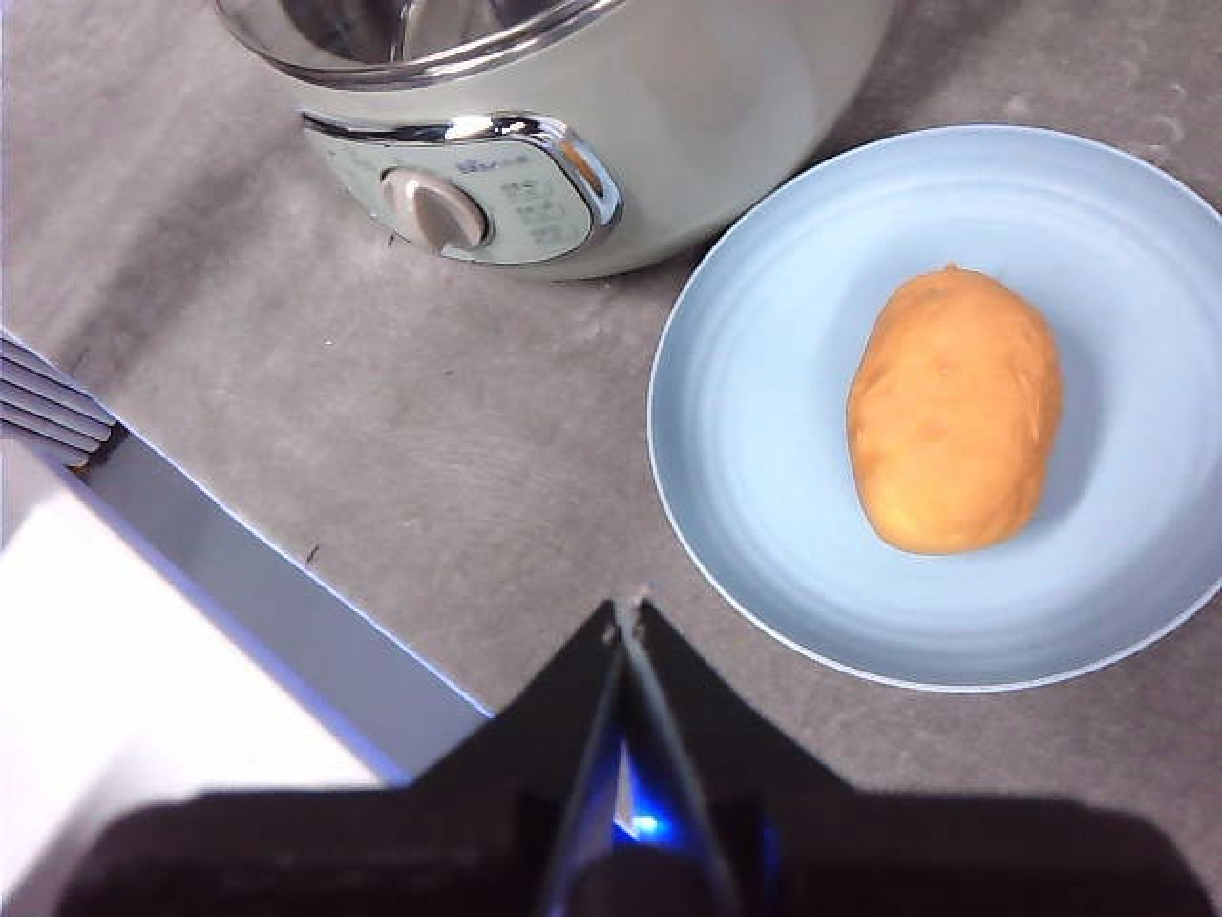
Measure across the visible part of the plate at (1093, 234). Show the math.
Physical size ≈ 19.8 cm
Edge pixels: (934, 130), (934, 688)
Apparent size = 688 − 130 = 558 px
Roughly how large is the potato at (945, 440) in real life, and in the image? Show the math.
Physical size ≈ 8.7 cm
Edge pixels: (917, 551), (987, 277)
Apparent size = √((987 − 917)² + (551 − 277)²) = 283 px
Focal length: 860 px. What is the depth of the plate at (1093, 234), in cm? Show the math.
Depth = focal length × physical size ÷ apparent size = 860 × 19.8 ÷ 558 = 30.5 cm
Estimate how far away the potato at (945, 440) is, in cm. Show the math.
Depth = focal length × physical size ÷ apparent size = 860 × 8.7 ÷ 283 = 26.4 cm
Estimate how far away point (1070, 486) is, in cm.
28.0
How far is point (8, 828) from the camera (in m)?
0.40
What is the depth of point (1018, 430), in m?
0.24
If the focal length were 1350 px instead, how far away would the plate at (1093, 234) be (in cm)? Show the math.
Depth = focal length × physical size ÷ apparent size = 1350 × 19.8 ÷ 558 = 47.9 cm
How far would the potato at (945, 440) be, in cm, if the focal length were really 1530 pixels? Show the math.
Depth = focal length × physical size ÷ apparent size = 1530 × 8.7 ÷ 283 = 47.0 cm
